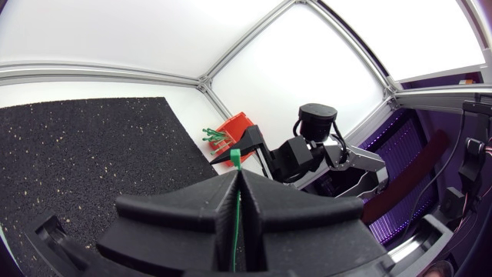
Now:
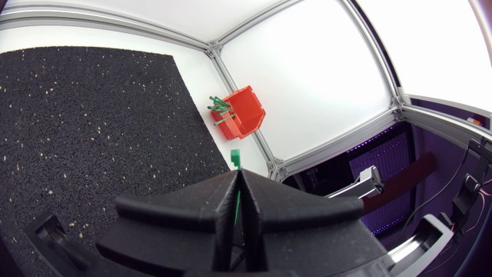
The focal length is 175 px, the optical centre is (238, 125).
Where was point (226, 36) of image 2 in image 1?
[214, 68]
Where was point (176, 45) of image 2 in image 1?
[167, 86]
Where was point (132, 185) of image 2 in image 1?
hidden
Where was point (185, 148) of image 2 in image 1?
[186, 178]
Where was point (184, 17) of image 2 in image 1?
[169, 59]
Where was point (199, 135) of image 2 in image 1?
[199, 165]
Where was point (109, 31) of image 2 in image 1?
[103, 82]
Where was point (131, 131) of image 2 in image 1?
[134, 169]
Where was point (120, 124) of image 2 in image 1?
[123, 163]
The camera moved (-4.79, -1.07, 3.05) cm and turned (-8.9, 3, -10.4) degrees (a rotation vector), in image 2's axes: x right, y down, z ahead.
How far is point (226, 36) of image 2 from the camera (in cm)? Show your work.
Match in image 1: (214, 68)
Lens distortion: too large to triangulate
Estimated depth ≈ 79.4 cm
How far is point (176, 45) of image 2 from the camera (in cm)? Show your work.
Match in image 1: (167, 86)
Lens distortion: too large to triangulate
Estimated depth ≈ 59.4 cm
